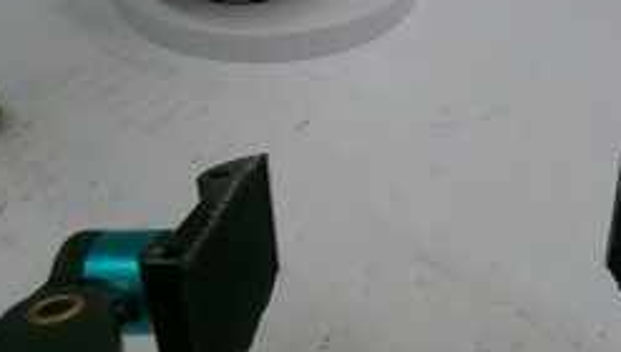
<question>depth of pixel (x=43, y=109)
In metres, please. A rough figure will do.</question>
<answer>0.25 metres</answer>
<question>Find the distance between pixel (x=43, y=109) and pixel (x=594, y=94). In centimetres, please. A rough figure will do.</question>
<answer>24 centimetres</answer>
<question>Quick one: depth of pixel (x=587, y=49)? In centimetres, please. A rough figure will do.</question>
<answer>26 centimetres</answer>
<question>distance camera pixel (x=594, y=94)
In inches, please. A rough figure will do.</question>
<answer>9 inches</answer>
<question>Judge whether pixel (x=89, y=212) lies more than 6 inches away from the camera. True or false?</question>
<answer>true</answer>
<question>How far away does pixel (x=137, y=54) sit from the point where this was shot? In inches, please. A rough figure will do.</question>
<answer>11 inches</answer>
